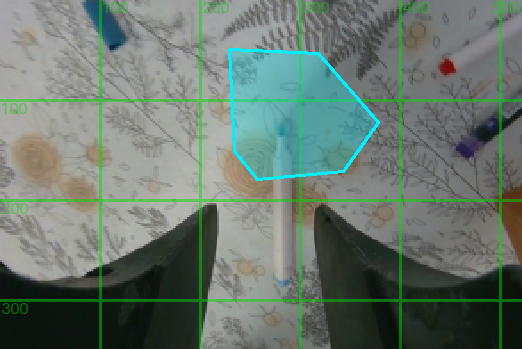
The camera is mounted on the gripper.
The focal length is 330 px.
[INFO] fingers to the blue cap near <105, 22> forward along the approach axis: 4.7 inches.
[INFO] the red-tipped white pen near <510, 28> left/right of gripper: Right.
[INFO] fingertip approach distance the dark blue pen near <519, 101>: 2.3 inches.
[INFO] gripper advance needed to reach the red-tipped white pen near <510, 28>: 3.2 inches.
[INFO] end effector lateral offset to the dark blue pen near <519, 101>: Right 5.4 inches.
